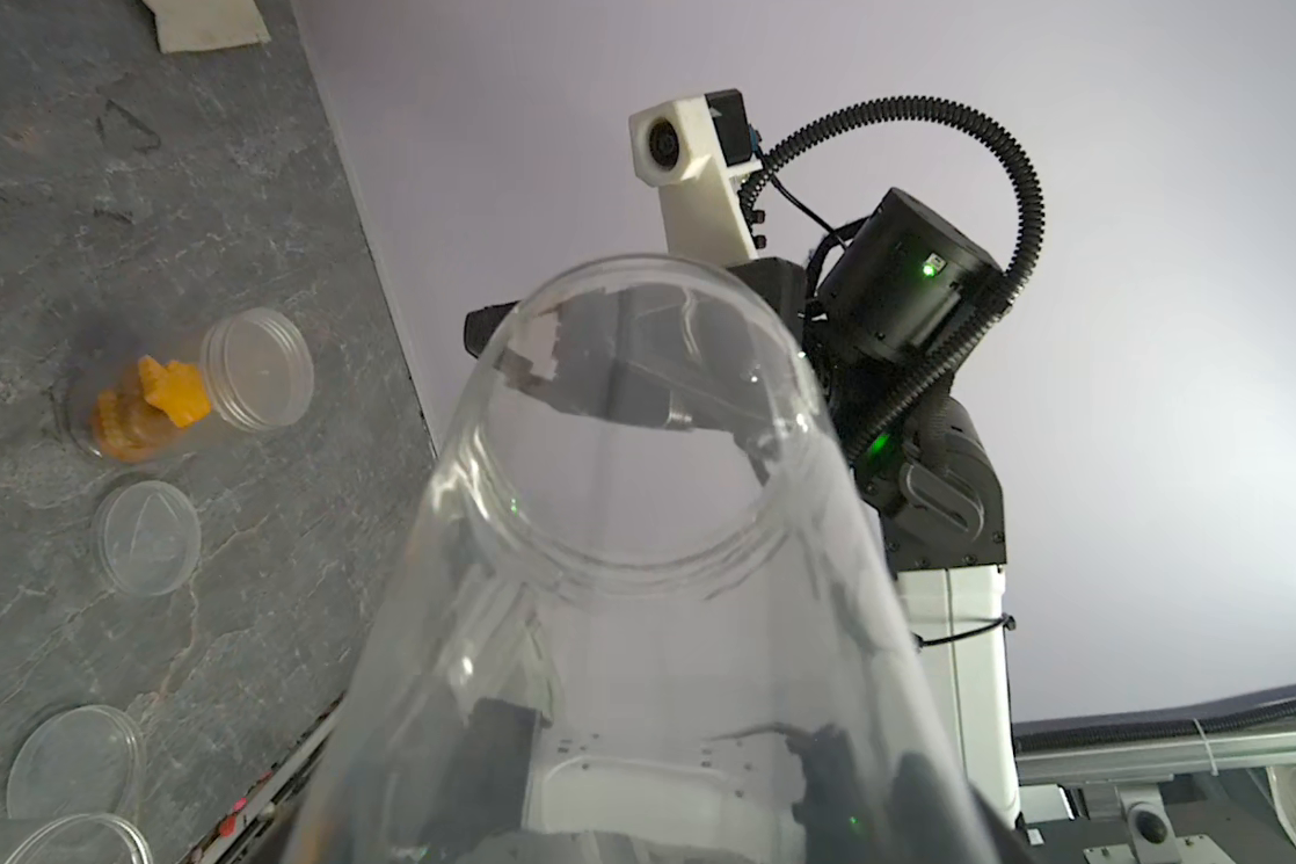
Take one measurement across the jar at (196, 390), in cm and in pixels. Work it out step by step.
Actual size ≈ 14.2 cm
Edge pixels: (71, 430), (309, 355)
Apparent size = √((309 - 71)² + (430 - 355)²) = 250 px
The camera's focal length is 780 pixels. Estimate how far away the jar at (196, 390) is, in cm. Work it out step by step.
Depth = focal length · actual size / apparent size = 780 · 14.2 / 250 = 44.3 cm
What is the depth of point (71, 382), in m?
0.44
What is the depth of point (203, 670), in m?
0.48
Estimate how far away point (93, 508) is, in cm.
44.2
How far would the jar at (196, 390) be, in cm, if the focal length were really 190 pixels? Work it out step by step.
Depth = focal length · actual size / apparent size = 190 · 14.2 / 250 = 10.8 cm
